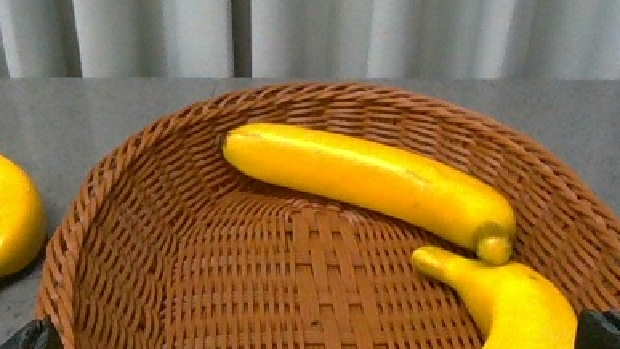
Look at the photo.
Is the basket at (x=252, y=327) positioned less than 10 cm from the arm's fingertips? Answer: no
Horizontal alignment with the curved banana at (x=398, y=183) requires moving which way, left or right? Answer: right
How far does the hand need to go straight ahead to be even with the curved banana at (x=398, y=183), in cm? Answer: roughly 24.3 cm
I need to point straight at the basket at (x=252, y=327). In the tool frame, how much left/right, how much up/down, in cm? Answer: left 0.6 cm and down 14.8 cm
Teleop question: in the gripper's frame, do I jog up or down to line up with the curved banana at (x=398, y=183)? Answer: down
